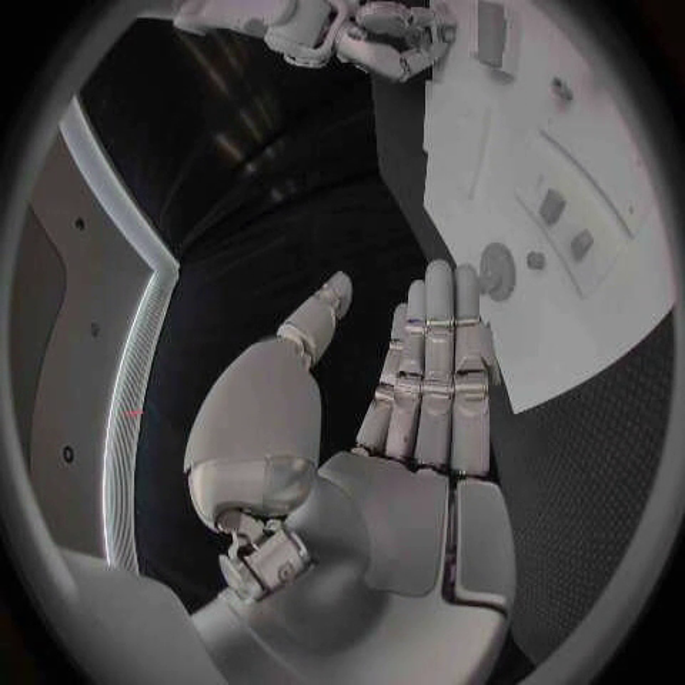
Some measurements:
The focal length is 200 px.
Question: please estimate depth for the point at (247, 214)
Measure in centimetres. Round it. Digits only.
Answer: 110

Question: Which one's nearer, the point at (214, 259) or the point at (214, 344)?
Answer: point at (214, 344)

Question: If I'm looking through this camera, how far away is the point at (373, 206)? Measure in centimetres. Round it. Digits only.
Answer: 92

